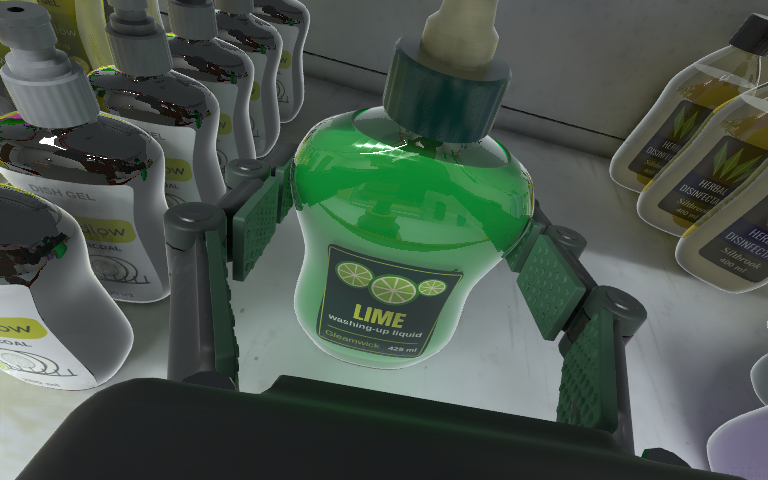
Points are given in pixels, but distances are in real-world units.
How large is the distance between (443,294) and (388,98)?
0.289 feet

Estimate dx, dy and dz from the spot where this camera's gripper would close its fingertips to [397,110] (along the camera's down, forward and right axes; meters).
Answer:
(-0.024, -0.054, -0.005)

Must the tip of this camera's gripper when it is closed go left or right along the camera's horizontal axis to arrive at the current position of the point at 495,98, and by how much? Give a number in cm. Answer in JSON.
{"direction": "right", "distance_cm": 2.3}

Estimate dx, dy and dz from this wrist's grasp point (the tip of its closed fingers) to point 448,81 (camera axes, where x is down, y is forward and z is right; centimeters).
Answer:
(-2.8, -6.7, 0.8)

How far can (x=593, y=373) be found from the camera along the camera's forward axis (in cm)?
8.8

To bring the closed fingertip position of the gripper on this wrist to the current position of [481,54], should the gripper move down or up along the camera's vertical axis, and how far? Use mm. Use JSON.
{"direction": "up", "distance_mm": 36}

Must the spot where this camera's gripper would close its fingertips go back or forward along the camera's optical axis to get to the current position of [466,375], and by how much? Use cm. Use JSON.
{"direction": "forward", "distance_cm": 8.5}

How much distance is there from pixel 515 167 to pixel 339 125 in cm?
6.5

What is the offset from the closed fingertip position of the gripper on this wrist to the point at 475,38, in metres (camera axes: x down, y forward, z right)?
(-0.039, -0.067, 0.015)

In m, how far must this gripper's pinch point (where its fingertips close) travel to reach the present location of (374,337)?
0.072

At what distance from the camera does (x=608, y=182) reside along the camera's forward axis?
1.551ft

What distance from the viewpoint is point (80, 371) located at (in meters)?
0.181

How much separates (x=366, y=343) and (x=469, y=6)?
15.7cm

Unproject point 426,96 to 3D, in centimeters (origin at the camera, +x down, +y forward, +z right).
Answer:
(-4.1, 10.7, 1.2)

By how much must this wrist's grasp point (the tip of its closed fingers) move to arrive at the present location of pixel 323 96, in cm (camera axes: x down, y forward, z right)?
(-16.9, 31.1, -8.7)

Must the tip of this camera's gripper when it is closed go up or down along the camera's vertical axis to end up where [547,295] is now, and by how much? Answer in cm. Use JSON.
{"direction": "down", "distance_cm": 3.5}

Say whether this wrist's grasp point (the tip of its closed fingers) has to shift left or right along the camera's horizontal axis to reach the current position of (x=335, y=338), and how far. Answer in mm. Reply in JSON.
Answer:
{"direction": "left", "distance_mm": 36}

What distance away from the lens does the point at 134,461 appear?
3.6 cm

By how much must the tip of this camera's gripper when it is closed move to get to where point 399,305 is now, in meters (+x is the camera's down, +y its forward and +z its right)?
(0.046, 0.004, -0.002)

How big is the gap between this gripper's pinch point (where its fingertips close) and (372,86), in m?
0.387
